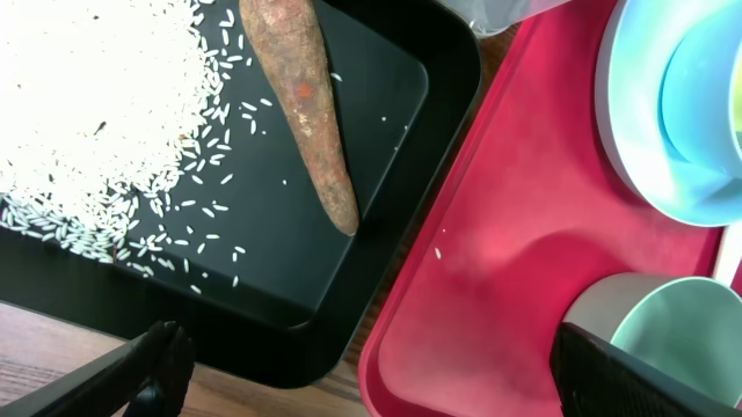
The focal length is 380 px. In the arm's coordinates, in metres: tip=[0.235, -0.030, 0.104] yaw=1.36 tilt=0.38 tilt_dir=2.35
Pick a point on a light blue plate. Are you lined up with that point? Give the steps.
Light blue plate: pixel (689, 191)
Spot straight below the gripper: (325, 241)
Offset right in the image ≈ 0.241 m
Offset up in the image ≈ 0.027 m
Image right, in the arm's axes = (cos(yaw), sin(yaw)) = (cos(1.36), sin(1.36)) = (0.209, 0.978)
Image up, in the arm's axes = (-sin(yaw), cos(yaw)) = (-0.978, 0.209)
Move = offset right × image right + offset up × image up = 0.241 × (0.209, 0.978) + 0.027 × (-0.978, 0.209) = (0.024, 0.241) m
Target = tip + move = (0.235, -0.030) + (0.024, 0.241) = (0.259, 0.211) m
Distance to move = √(0.024² + 0.241²) = 0.242 m
Lined up (within 0.02 m)? 0.242 ≥ 0.02, so no
